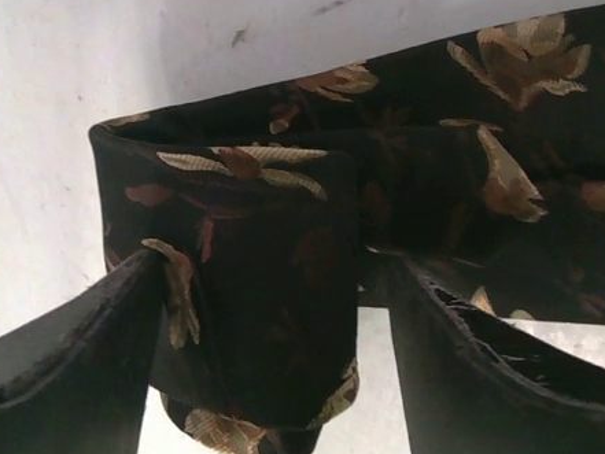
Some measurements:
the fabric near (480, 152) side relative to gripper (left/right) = right
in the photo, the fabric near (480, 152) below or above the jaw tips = above
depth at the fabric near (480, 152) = 14.0 cm
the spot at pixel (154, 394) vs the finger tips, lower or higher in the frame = lower
